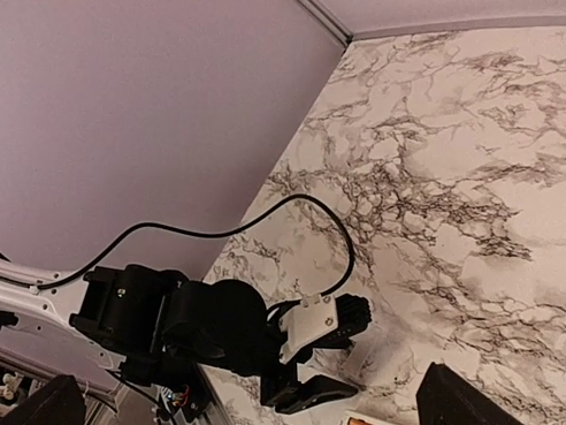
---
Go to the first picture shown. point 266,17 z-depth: 0.79 m
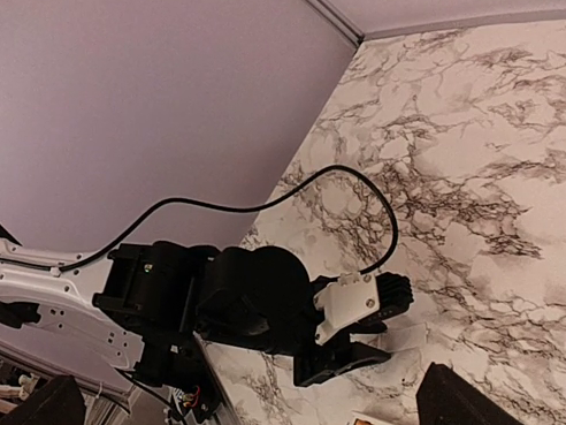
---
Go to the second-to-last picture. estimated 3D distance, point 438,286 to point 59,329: 0.48 m
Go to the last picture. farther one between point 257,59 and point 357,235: point 257,59
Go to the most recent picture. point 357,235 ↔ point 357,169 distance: 0.12 m
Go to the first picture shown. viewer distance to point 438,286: 0.41 m
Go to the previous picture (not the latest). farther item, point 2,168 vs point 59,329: point 2,168
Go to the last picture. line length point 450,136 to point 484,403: 0.48 m
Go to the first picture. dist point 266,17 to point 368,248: 0.56 m
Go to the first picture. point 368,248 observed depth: 0.51 m
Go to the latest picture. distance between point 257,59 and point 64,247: 0.56 m
